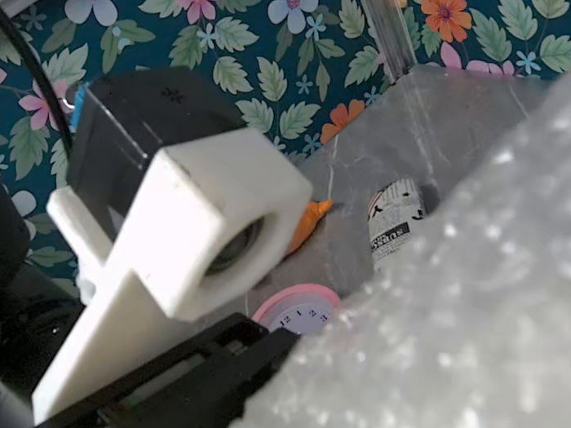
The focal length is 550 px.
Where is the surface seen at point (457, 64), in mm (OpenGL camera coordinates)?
(249, 210, -863)

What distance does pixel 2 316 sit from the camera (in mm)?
187

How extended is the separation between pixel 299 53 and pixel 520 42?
295 millimetres

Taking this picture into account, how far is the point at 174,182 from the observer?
101 mm

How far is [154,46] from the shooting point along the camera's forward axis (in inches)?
28.63

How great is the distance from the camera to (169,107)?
114mm

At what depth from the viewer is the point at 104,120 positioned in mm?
109

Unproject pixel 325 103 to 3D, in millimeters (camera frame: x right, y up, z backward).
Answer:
(59, 169, -911)

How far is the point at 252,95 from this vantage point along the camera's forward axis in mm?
830

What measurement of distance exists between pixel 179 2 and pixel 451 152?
40.0cm

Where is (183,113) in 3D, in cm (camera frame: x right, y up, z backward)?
(-2.2, 2.0, -11.4)

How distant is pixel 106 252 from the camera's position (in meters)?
0.118

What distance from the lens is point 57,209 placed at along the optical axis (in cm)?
12.1

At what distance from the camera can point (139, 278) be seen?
11.6 centimetres

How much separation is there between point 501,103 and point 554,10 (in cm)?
11.6

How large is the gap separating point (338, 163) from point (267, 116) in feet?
0.458
